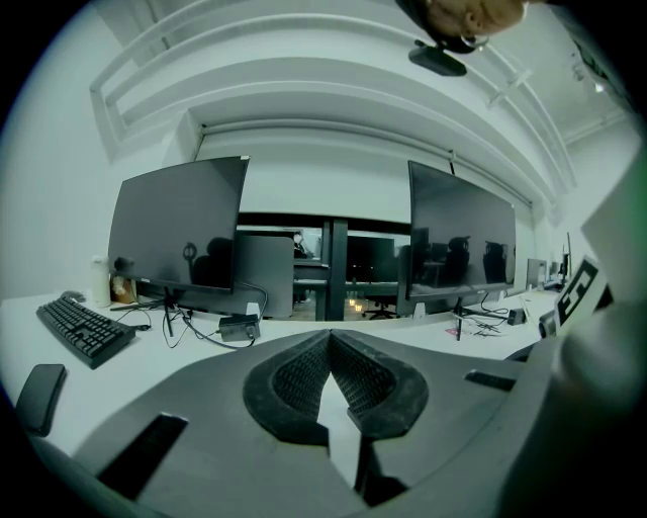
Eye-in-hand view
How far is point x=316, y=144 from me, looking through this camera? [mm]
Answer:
That's 727 millimeters.
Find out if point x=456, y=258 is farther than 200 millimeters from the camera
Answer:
Yes
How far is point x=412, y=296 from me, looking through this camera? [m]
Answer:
Depth: 0.330 meters.
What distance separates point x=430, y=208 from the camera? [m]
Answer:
The depth is 0.332 meters.
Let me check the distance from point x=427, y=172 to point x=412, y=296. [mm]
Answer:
Around 325 millimeters, point to point.
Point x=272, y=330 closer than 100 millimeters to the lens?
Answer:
No
